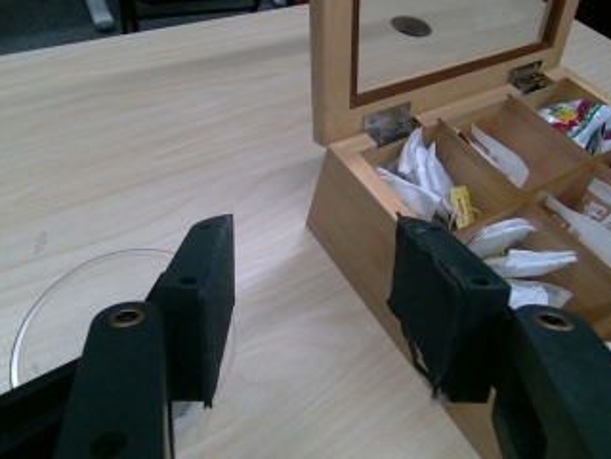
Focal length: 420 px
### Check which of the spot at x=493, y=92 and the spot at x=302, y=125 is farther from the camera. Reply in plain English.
Comparing how far the spot at x=493, y=92 and the spot at x=302, y=125 are from the camera, the farther is the spot at x=302, y=125.

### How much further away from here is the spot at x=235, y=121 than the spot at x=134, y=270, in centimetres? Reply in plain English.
Taking the spot at x=134, y=270 as the reference, the spot at x=235, y=121 is farther away by 9.9 centimeters.

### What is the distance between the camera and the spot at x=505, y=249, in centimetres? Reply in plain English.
The camera sees the spot at x=505, y=249 at a depth of 23.6 centimeters.

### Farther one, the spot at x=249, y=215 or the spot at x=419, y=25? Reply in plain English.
Of the spot at x=249, y=215 and the spot at x=419, y=25, the one sitting further away is the spot at x=249, y=215.

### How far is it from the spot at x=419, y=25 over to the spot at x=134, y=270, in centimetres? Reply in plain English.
The straight-line distance between the spot at x=419, y=25 and the spot at x=134, y=270 is 22.8 centimeters.

